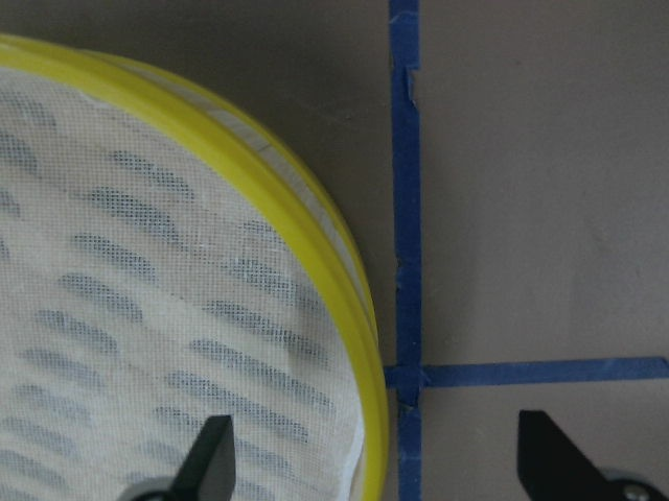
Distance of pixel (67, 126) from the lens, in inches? It's roughly 5.9 inches from the lens.
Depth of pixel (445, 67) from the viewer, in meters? Around 0.167 meters.
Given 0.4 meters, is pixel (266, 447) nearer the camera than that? yes
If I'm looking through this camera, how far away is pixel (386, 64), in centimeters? 16.7 centimeters.
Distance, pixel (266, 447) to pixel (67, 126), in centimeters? My estimate is 12.8 centimeters.
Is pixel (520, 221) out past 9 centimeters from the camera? yes
